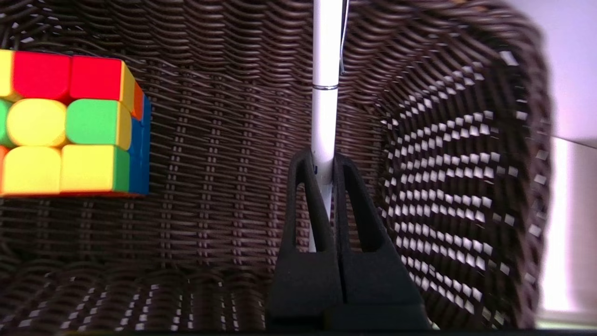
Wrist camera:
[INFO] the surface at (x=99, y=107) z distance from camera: 119mm
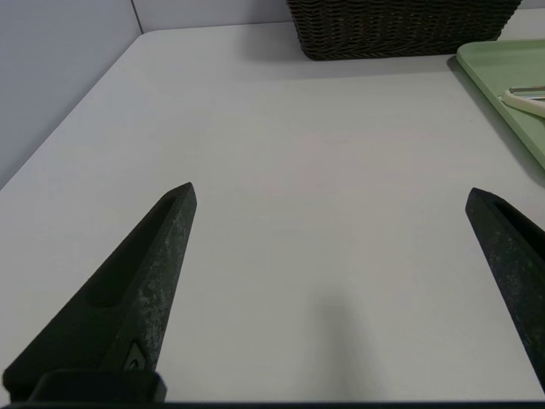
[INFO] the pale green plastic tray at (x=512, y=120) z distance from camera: 286mm
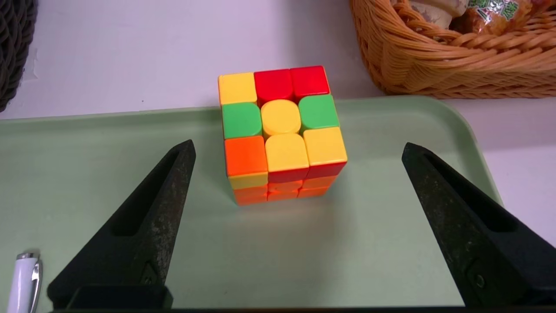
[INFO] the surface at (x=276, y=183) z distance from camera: 142mm
